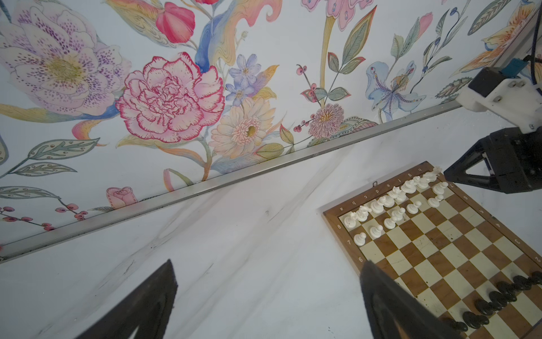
The white plastic pawn @ (433, 201) sits toward which compass direction, west or east, if this photo was taken with the camera level and looking north? east
Suppose the white plastic pawn @ (433, 201) and a cup placed at the exact middle of the image trade positions. Which way does the cup travel, right or left? right
